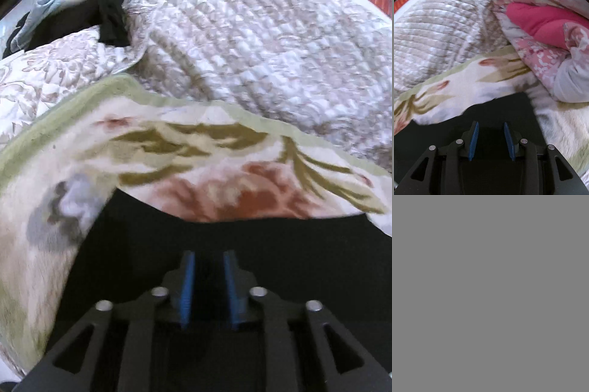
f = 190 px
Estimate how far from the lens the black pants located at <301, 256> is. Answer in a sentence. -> I'd say 14.4 centimetres.
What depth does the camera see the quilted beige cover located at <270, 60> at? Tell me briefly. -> 30.4 centimetres or so.
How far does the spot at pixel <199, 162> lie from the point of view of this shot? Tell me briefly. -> Maybe 23.0 centimetres.
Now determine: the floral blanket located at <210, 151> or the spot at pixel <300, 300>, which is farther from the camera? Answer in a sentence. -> My answer is the floral blanket located at <210, 151>.
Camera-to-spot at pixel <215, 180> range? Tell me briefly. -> Approximately 22.2 centimetres.
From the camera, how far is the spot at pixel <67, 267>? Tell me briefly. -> Around 10.3 centimetres.
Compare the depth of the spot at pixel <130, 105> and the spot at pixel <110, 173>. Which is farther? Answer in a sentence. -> The spot at pixel <130, 105> is farther.
